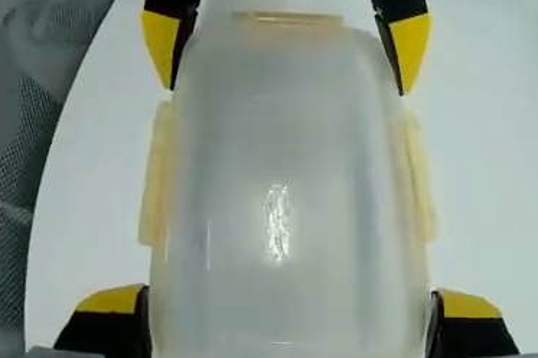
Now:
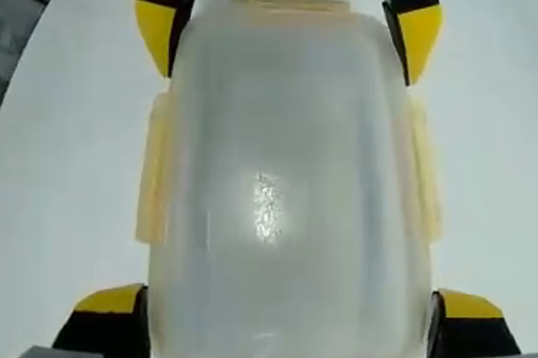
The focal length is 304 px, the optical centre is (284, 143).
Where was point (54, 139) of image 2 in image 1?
[159, 96]
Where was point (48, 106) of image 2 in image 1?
[148, 67]
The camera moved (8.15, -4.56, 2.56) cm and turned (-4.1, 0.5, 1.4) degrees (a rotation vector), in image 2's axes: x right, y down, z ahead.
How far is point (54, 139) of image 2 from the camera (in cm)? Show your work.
Same point in image 1: (159, 96)
Lens distortion: too large to triangulate
Depth by eye ≈ 18.7 cm
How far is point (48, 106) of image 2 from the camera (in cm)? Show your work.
Same point in image 1: (148, 67)
Lens distortion: too large to triangulate
Depth by eye ≈ 19.7 cm
